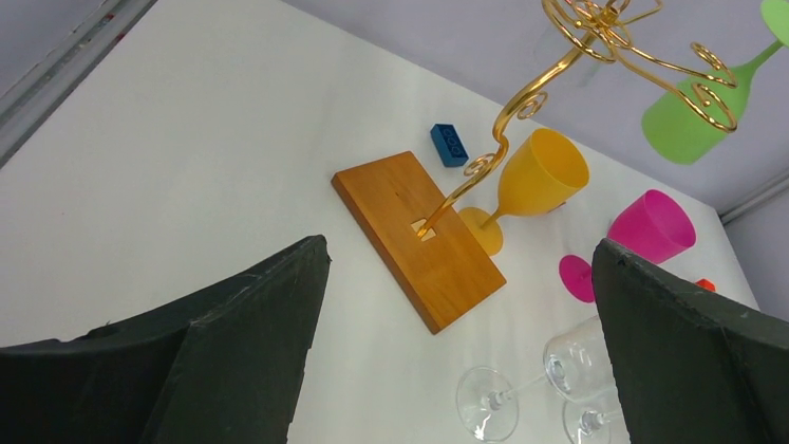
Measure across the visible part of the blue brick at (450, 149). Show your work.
Physical span ~ 7.0 cm
Opposite edges: (438, 123), (458, 165)
Span in pixels = sqrt((458 - 438)**2 + (165 - 123)**2) = 47 px
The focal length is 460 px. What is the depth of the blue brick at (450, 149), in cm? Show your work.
Distance from the camera = focal length * physical span / span in pixels = 460 * 7.0 / 47 = 68.5 cm
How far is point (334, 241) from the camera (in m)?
0.49
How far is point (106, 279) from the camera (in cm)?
36.6
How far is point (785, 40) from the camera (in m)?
0.39
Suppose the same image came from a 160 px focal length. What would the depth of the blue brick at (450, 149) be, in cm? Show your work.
Distance from the camera = focal length * physical span / span in pixels = 160 * 7.0 / 47 = 23.8 cm
